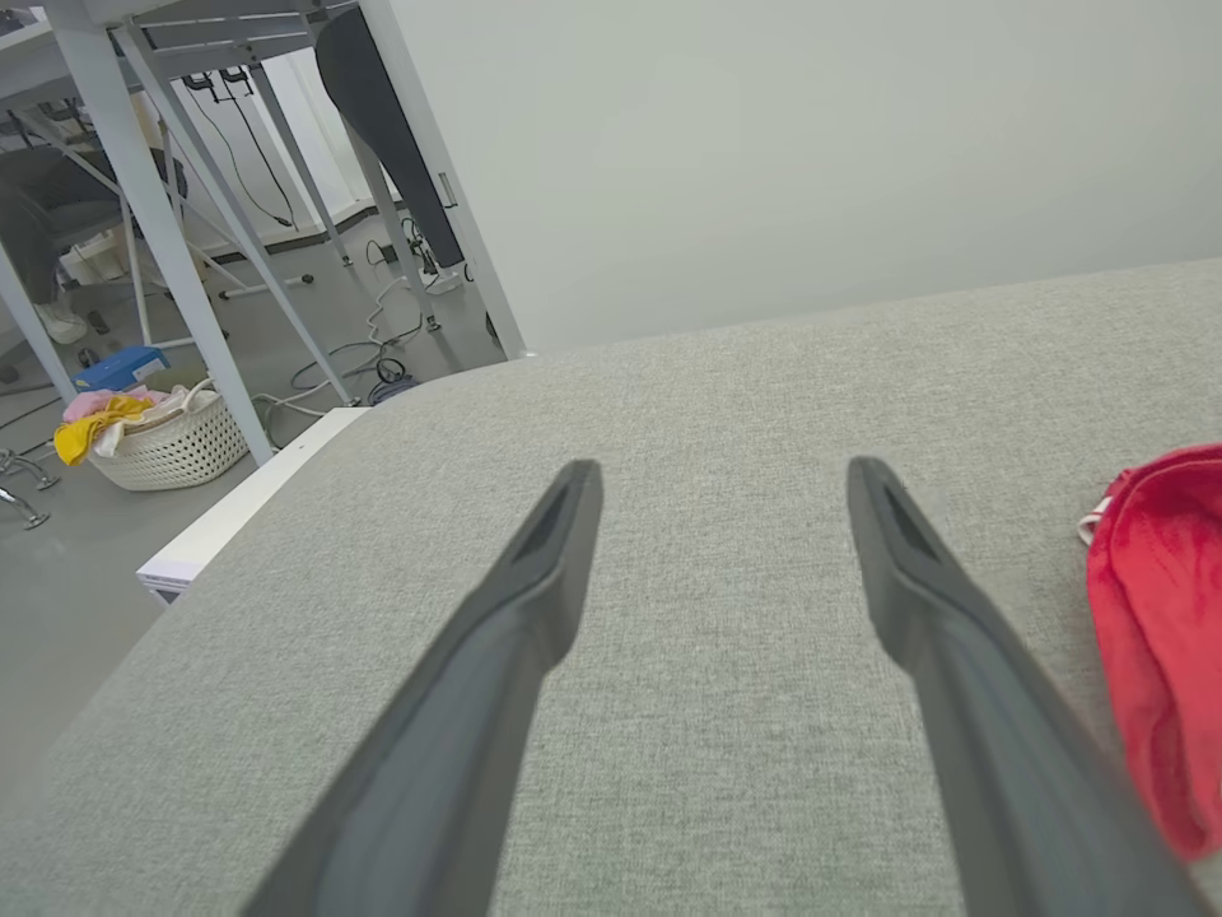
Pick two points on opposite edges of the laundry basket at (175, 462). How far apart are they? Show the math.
Physical size ≈ 14.0 cm
Endpoints: (151, 423), (189, 485)
Size in the image = √((189 - 151)² + (485 - 423)²) = 73 px
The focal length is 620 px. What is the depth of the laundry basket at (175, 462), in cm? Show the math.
Depth = focal length · physical size / size in the image = 620 · 14.0 / 73 = 118.9 cm
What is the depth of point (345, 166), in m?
2.665
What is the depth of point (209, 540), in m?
0.710
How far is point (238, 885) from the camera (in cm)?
18.8
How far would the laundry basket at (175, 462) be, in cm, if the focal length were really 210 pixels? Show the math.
Depth = focal length · physical size / size in the image = 210 · 14.0 / 73 = 40.3 cm
